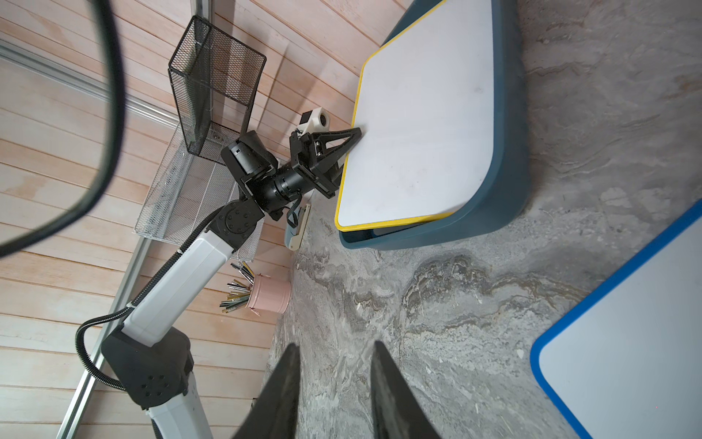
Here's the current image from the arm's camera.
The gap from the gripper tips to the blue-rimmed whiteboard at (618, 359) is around 178 millimeters.
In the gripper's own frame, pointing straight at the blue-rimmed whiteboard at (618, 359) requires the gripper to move down.
